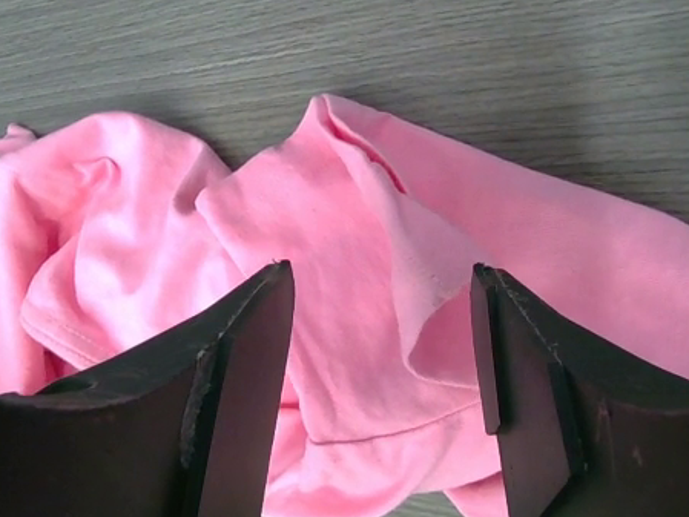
If I wanted my jaws lined up with the pink cloth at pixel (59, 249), how far would I slide sideways?
(A) left 15.2 cm
(B) right 15.2 cm
=> (A)
Along the approach axis only, how far from the fingertips to the pink cloth?
(A) 4.2 cm
(B) 8.0 cm
=> (B)
